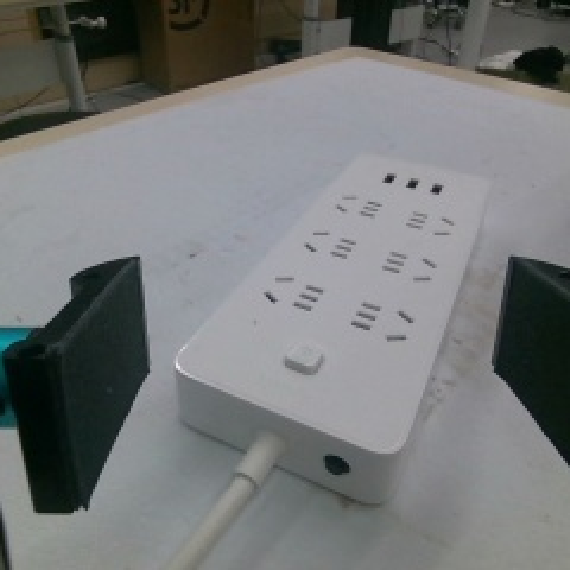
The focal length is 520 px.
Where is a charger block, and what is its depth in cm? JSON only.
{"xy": [305, 364], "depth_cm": 18.2}
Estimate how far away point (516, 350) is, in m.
0.10
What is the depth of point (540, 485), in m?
0.18
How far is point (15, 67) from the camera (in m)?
1.62
